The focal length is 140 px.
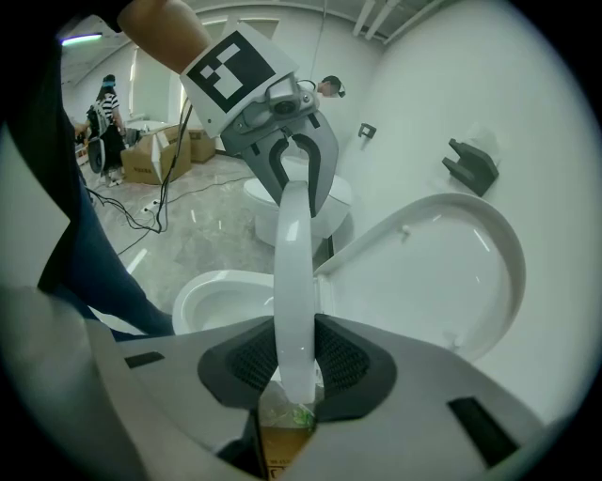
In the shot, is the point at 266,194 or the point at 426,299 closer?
the point at 426,299

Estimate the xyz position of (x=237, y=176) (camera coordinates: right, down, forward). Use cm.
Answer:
(-91.3, -94.6, 183.4)

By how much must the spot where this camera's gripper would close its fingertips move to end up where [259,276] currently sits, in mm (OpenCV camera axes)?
(-149, 79, 402)

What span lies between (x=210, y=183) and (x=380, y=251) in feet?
6.474

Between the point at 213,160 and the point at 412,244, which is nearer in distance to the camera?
the point at 412,244

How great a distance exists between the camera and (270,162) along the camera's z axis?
0.446 ft

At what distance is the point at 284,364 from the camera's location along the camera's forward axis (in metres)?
0.081

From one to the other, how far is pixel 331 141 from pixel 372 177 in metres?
1.040

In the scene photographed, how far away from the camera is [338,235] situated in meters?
1.265

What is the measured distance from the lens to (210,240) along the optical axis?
1027 millimetres

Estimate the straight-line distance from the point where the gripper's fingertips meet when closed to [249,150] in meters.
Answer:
0.156

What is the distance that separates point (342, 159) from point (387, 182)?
4.241 ft

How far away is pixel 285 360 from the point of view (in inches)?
3.20

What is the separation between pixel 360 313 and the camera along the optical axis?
35.9cm

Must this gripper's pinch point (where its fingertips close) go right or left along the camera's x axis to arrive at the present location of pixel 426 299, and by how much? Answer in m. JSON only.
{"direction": "right", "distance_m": 0.258}

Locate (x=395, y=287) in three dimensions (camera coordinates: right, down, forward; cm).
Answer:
(22.6, 10.9, 29.3)

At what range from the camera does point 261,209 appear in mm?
919

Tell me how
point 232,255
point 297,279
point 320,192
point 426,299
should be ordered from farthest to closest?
point 232,255
point 426,299
point 320,192
point 297,279

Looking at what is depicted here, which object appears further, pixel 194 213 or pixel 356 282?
pixel 194 213

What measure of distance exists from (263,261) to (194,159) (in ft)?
7.183

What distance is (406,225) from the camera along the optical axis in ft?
0.984

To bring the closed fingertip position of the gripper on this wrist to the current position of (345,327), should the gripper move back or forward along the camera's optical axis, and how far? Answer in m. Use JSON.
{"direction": "back", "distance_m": 0.027}

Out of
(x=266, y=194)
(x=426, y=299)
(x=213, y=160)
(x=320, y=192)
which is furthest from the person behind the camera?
(x=213, y=160)

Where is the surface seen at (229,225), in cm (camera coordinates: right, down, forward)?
(-63.7, -14.1, 119.0)

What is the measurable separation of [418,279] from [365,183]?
986 mm

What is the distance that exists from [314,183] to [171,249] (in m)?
1.235

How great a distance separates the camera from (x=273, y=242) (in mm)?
1150
